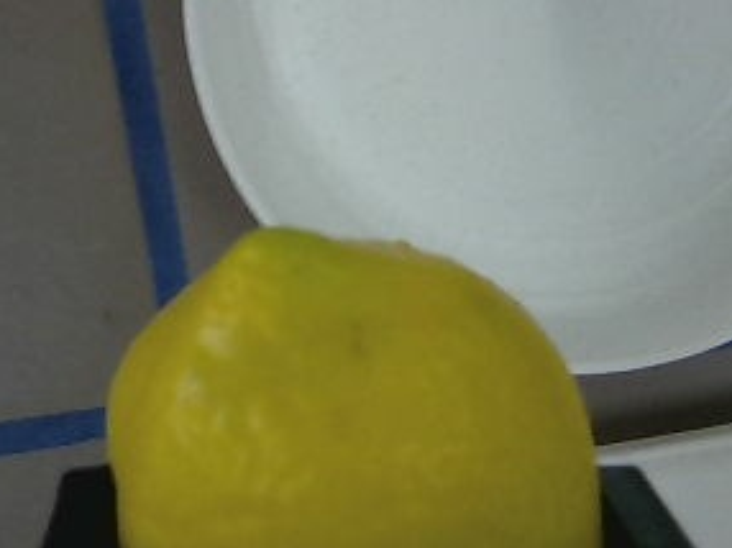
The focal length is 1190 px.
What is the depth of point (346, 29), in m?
0.31
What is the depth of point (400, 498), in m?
0.12
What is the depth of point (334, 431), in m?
0.13
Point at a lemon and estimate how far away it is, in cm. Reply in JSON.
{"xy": [357, 477], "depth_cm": 12.5}
